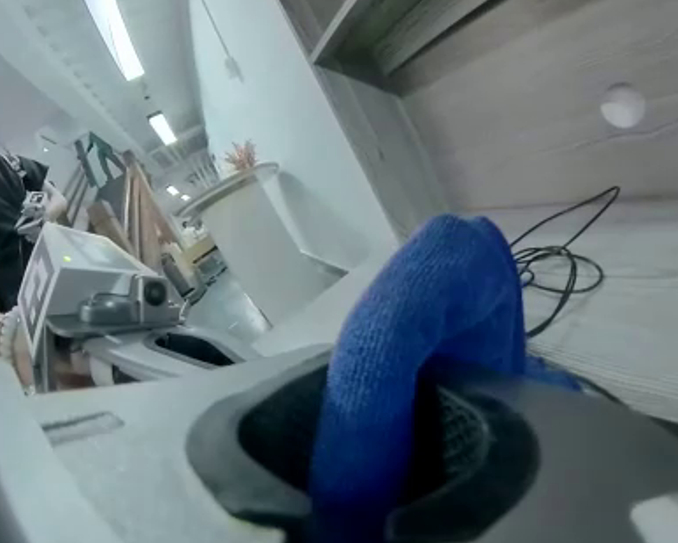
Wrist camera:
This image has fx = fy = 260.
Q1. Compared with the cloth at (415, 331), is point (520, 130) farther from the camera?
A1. yes

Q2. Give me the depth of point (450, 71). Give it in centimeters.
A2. 28.2

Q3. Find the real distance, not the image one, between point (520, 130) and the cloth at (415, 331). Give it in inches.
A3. 13.5

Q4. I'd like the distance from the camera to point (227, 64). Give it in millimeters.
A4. 1079

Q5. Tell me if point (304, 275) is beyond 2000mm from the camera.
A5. no

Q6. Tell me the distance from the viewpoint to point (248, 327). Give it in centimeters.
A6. 203.6

